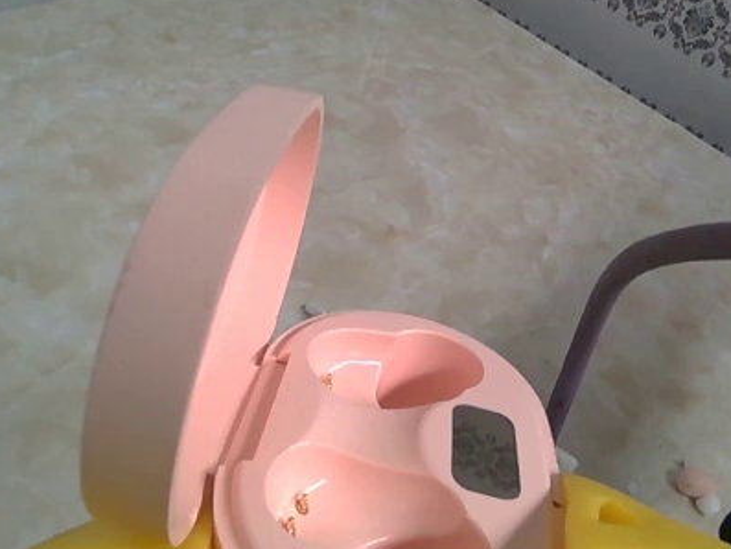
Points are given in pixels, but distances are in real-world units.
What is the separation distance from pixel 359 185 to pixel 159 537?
18.06 inches

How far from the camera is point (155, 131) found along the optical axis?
50.5 cm

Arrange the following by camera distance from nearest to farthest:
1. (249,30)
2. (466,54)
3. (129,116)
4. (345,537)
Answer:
(345,537)
(129,116)
(249,30)
(466,54)

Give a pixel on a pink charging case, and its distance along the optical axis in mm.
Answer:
(394,540), 83 mm

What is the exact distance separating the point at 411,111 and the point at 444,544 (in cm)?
55.2

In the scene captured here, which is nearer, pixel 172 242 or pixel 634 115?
pixel 172 242

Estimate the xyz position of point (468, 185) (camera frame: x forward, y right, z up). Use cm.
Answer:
(55.2, 7.9, 6.8)

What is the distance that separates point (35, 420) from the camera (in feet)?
1.112

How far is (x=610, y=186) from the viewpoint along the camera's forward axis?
0.601 m

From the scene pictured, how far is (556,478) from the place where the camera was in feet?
0.291

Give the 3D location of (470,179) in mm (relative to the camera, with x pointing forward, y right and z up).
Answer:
(559, 82, 73)

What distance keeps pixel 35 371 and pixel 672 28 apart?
696 millimetres

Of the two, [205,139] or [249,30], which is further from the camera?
[249,30]

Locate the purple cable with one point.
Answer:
[599, 301]

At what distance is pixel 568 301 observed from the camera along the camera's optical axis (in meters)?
0.489

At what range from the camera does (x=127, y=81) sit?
53.6cm

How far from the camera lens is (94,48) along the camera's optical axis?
55.4 centimetres

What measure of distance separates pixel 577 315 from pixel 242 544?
436mm

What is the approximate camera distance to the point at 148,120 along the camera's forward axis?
1.676 ft
